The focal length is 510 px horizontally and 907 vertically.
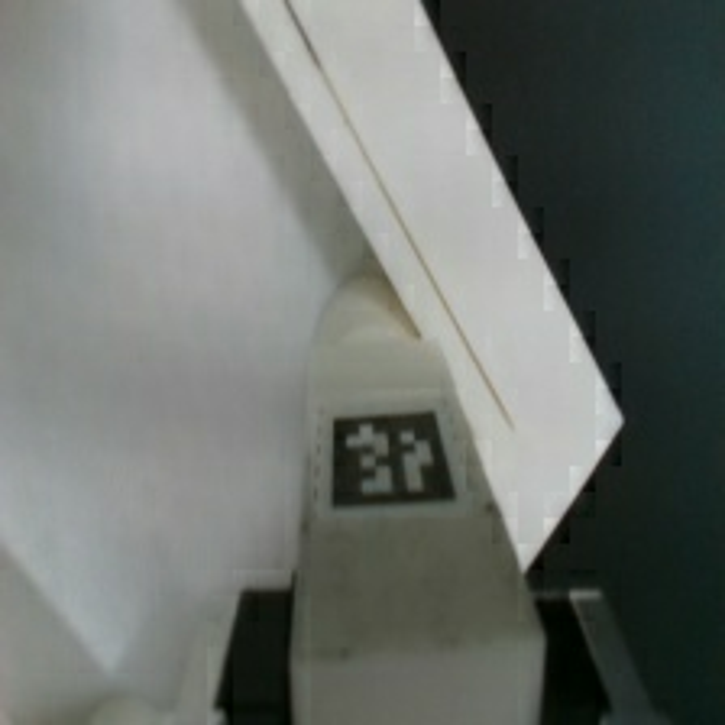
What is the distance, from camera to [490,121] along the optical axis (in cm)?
14.5

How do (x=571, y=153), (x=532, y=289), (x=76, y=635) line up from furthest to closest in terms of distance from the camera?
(x=76, y=635)
(x=571, y=153)
(x=532, y=289)

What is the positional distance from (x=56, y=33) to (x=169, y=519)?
8.4 cm

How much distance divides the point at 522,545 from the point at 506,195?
0.05 meters

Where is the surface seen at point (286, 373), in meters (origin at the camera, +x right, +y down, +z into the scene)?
(-0.025, 0.003, 0.156)

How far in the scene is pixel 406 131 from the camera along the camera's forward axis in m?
0.12

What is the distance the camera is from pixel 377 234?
0.12 metres

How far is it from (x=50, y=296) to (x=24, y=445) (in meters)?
0.03

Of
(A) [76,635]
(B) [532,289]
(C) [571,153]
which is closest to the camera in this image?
(B) [532,289]

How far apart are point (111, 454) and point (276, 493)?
0.05 m

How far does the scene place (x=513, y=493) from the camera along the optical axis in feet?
0.45

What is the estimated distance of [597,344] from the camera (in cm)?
16.0

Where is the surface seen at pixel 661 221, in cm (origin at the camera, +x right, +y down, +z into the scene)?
(8.8, -2.3, 15.3)

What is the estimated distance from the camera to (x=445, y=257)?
0.404ft

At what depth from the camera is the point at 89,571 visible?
0.17 metres

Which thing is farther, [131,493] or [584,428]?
[131,493]

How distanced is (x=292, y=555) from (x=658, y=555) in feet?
0.41

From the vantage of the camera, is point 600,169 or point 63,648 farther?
point 63,648

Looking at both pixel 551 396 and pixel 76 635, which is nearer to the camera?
pixel 551 396

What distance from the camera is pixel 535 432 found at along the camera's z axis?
133 mm

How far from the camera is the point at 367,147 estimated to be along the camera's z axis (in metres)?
0.12

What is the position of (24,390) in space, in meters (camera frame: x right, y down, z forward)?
(-0.103, 0.006, 0.153)

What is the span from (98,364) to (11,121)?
4.3cm
